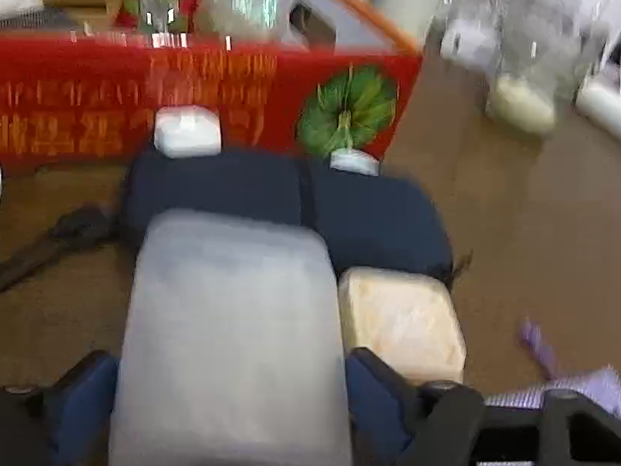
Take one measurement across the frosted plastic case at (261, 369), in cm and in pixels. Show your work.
Physical size ≈ 5.7 cm
Endpoints: (122, 349), (343, 381)
Size in the image = √((343 - 122)² + (381 - 349)²) = 223 px
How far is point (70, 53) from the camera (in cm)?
21.6
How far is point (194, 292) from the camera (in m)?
0.15
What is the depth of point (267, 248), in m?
0.17
